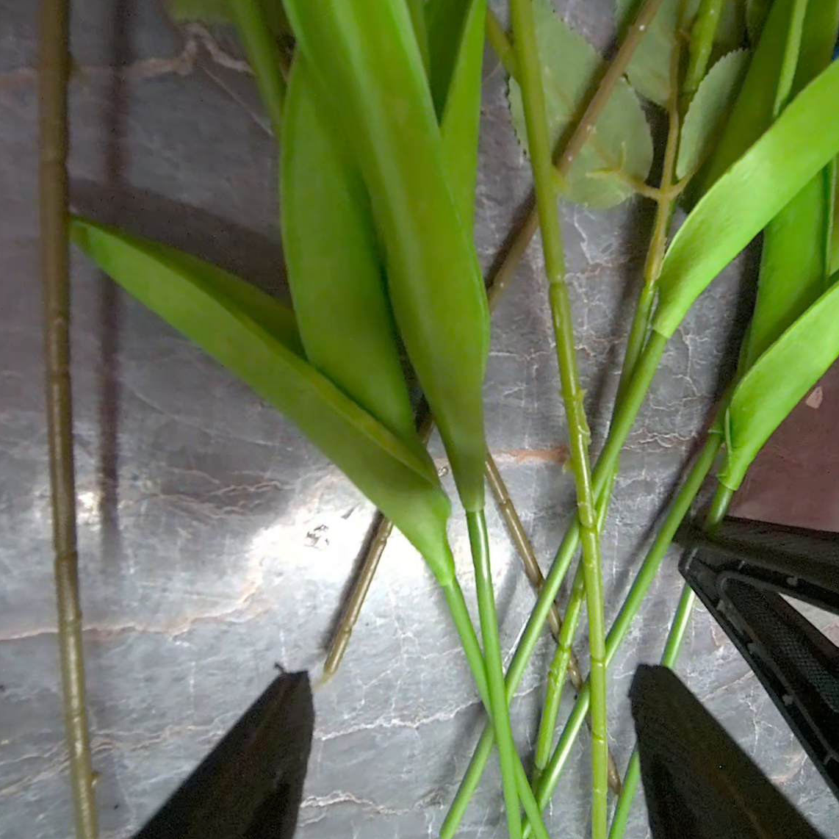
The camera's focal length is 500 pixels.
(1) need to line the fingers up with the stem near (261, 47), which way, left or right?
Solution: left
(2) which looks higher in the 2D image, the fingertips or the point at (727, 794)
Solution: the fingertips
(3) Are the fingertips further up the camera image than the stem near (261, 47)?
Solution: no
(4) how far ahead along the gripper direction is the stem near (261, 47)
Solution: about 39 mm
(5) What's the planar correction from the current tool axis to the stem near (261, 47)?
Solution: 36 mm left, 102 mm up
